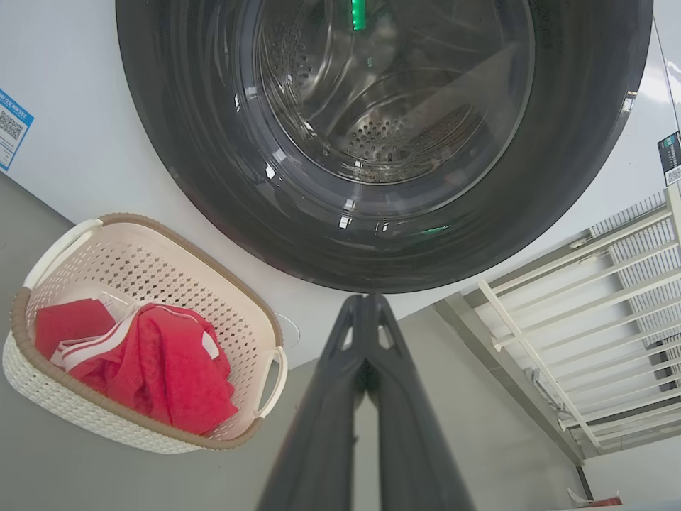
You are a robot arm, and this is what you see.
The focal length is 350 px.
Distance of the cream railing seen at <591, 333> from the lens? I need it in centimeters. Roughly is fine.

168 cm.

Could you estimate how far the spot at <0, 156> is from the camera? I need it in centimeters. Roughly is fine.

47 cm.

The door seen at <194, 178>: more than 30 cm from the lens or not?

Yes.

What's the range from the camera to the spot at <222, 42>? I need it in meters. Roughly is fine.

0.35 m.

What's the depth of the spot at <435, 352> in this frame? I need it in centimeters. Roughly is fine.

140 cm.

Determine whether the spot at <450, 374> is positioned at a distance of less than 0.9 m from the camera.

No.

